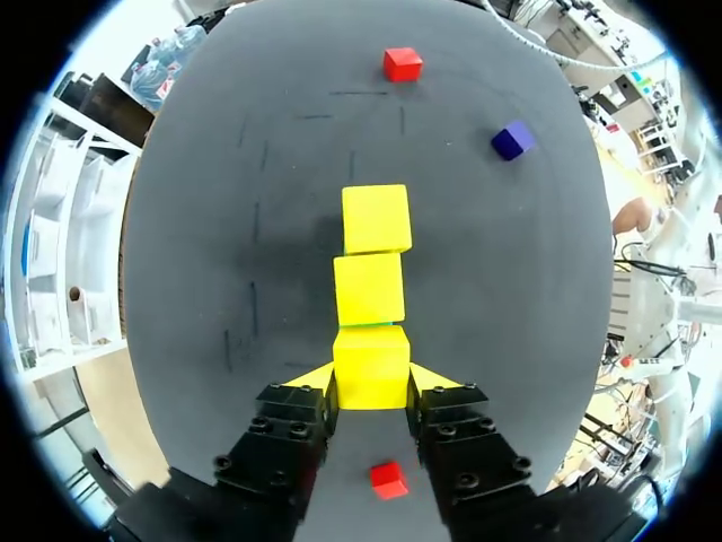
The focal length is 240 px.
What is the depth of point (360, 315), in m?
0.105
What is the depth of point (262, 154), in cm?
18.8
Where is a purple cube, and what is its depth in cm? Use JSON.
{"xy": [511, 139], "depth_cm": 17.5}
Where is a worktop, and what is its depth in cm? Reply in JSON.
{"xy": [226, 227], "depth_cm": 18.7}
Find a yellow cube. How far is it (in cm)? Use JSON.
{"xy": [371, 367], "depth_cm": 9.3}
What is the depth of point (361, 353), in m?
0.094
